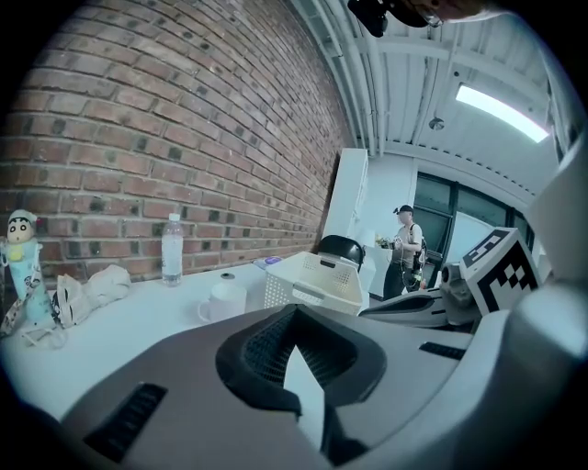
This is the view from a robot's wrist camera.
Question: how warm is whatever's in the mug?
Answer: Can't tell the temperature from a photo.

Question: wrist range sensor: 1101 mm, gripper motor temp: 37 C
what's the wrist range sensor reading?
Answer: The wrist range sensor reads 1101 mm.

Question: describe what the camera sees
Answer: A fisheye view of a white table against a brick wall, with a cartoon figure, crumpled cloth, clear bottle, white mug and a pale basket on it, the gripper in the foreground and a person in a cap standing in the background.

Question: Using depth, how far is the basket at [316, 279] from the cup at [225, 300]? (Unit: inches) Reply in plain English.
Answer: Approximately 17.7 inches.

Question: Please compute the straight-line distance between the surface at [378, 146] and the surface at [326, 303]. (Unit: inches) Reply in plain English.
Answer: Straight line: 107.8 inches.

